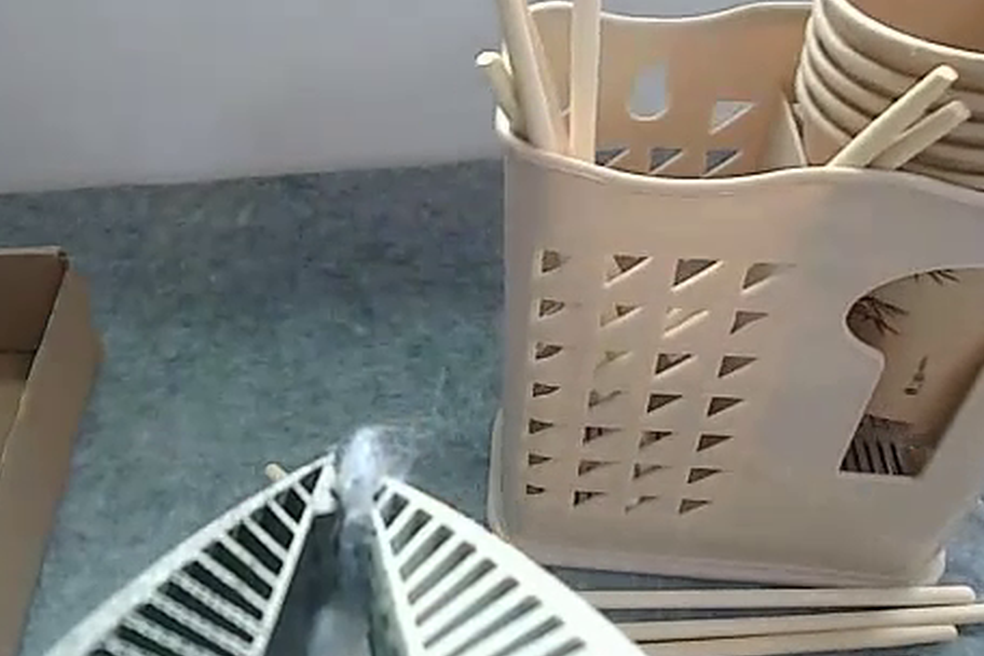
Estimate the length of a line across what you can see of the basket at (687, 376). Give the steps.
True size ≈ 17.2 cm
Opposite edges: (779, 580), (793, 4)
Size in the image = √((793 - 779)² + (580 - 4)²) = 576 px
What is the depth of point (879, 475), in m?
0.270
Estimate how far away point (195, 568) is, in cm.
11.1
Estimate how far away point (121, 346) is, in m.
0.404
